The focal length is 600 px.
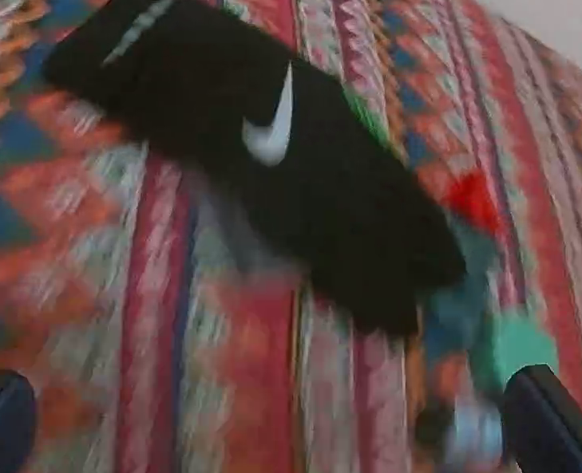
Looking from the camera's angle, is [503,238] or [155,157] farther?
[503,238]

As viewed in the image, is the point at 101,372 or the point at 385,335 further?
the point at 385,335

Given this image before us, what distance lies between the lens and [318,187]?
0.26m

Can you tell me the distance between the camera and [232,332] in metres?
0.23

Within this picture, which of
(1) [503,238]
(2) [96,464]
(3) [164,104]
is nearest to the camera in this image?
(2) [96,464]

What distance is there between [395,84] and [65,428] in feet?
0.95

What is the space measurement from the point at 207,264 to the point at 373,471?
0.11 metres

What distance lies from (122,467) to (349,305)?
0.13 meters

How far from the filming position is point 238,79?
0.838ft

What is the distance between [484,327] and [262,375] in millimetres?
137

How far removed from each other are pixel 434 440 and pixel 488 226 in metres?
0.15

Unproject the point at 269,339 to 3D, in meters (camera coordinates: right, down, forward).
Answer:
(-0.009, 0.042, 0.238)

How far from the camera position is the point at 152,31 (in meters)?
0.26

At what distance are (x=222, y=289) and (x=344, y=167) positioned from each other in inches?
2.93

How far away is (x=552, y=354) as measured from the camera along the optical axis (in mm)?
321

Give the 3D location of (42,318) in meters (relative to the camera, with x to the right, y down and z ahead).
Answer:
(-0.087, 0.030, 0.195)

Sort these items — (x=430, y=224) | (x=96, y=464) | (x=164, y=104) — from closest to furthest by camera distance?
(x=96, y=464), (x=164, y=104), (x=430, y=224)

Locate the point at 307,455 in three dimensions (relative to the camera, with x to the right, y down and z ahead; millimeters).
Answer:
(7, 86, 223)

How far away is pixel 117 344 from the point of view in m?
0.20

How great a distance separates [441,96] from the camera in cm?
39.6

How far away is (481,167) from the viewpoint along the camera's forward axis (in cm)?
38.0

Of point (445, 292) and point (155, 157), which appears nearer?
point (155, 157)

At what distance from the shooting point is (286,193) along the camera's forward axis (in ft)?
0.83
